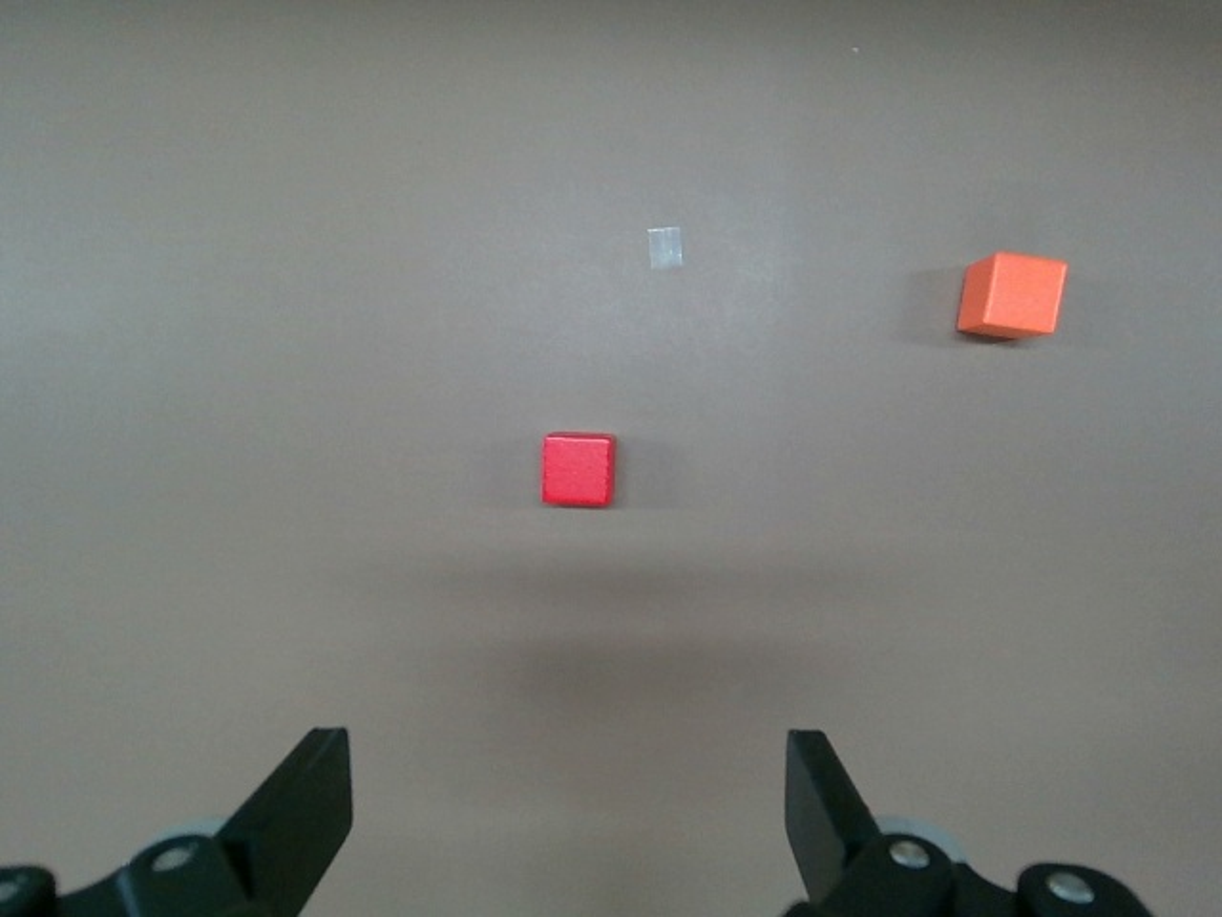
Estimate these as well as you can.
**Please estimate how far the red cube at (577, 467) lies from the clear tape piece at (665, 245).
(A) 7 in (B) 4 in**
(A) 7 in

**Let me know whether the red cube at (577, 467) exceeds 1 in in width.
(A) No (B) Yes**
(B) Yes

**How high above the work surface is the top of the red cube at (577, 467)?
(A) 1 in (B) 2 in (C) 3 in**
(B) 2 in

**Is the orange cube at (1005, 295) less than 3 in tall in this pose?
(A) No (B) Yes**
(B) Yes

